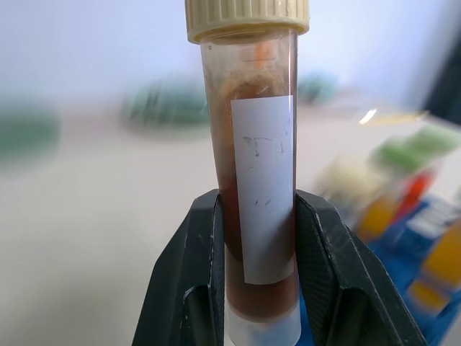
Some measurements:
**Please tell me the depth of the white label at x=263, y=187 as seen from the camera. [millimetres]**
About 78 mm.

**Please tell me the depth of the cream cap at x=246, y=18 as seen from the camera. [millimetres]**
About 64 mm.

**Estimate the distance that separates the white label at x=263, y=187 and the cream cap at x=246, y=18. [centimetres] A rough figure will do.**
That's roughly 4 cm.

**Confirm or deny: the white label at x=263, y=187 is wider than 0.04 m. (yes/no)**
No.

